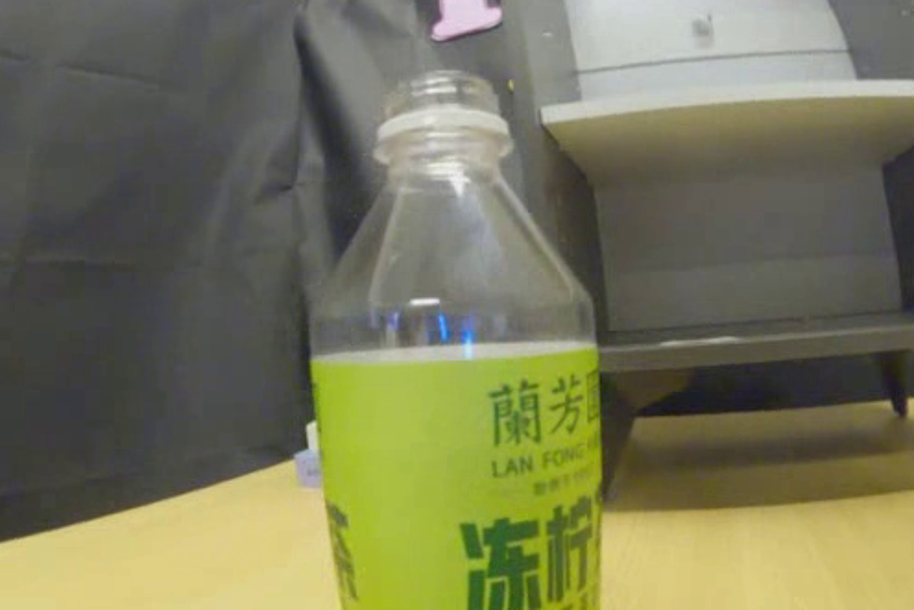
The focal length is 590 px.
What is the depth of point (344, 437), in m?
0.107
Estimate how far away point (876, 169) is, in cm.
51.7
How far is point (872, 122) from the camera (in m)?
0.369
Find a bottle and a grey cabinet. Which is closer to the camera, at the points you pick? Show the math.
Bottle: at (460, 520), depth ≈ 9.7 cm
Grey cabinet: at (746, 113), depth ≈ 37.4 cm
Depths: 9.7 < 37.4
Closer to the camera: bottle
